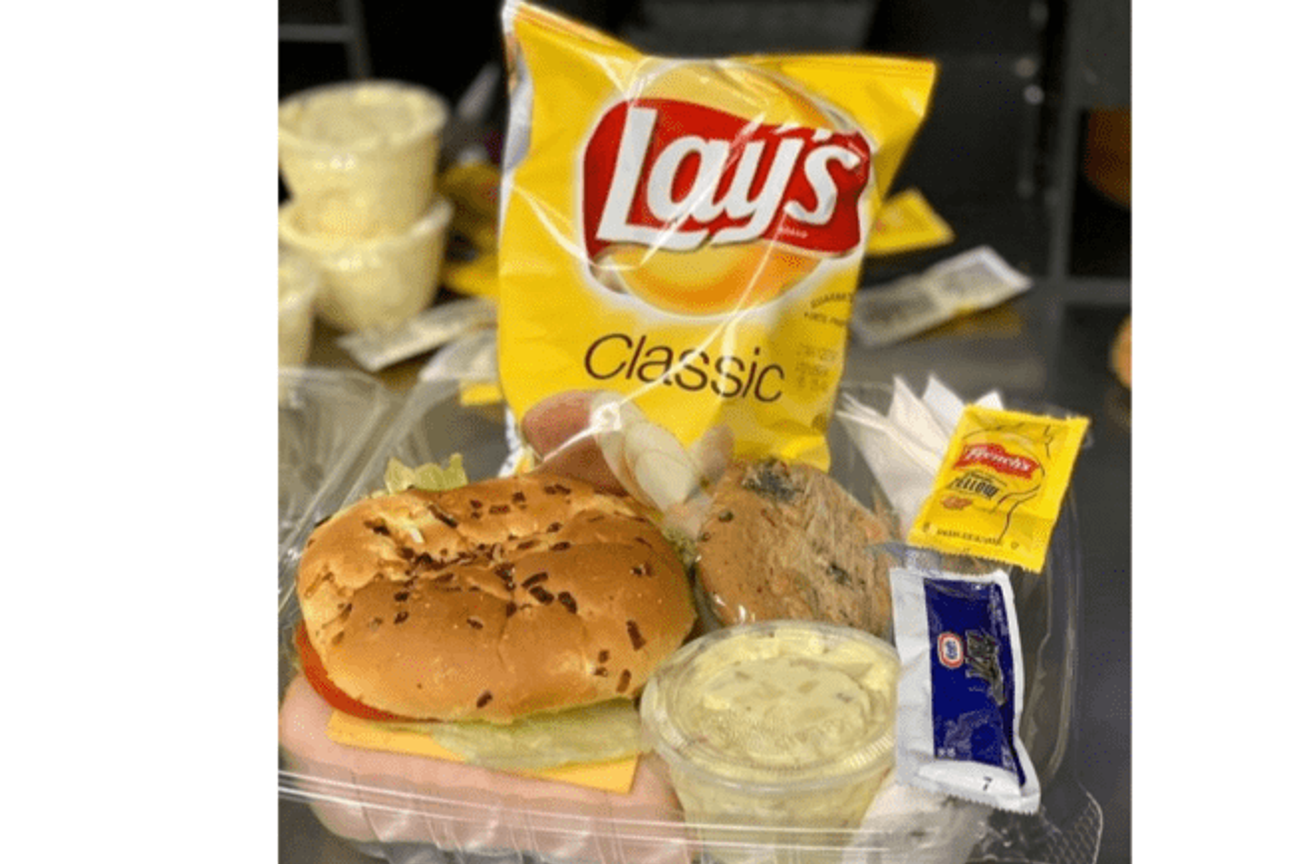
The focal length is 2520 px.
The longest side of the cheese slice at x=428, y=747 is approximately 9.0 centimeters.
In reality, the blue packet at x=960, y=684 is 3.7 centimeters wide.
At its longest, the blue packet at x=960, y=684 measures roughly 7.5 centimeters.
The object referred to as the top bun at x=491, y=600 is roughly 11.8 centimeters long.
